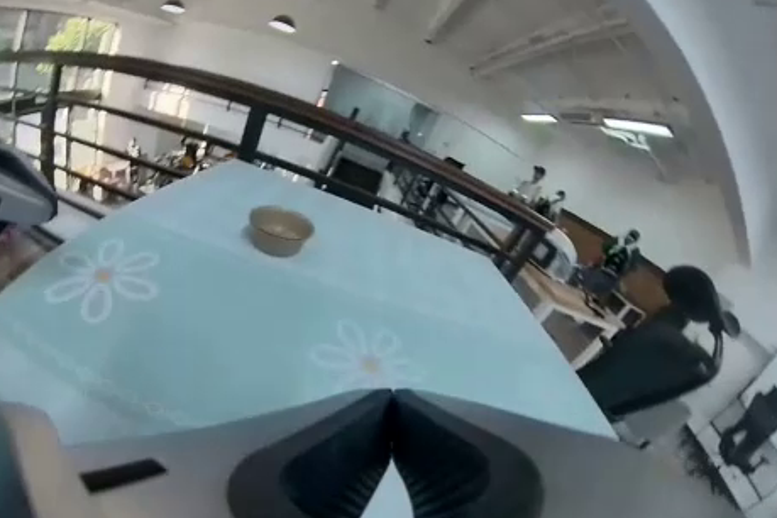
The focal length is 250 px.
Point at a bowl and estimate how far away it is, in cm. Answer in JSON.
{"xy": [275, 239], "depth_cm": 39.1}
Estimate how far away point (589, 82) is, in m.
3.028
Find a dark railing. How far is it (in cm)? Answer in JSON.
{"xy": [400, 156], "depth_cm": 87.8}
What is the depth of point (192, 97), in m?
4.662
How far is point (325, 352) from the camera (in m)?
0.302
